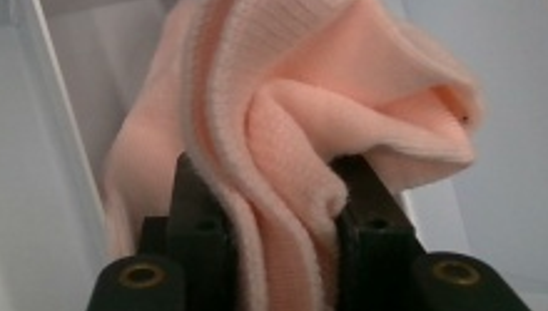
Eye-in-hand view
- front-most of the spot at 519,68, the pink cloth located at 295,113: The pink cloth located at 295,113.
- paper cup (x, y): Not in view.
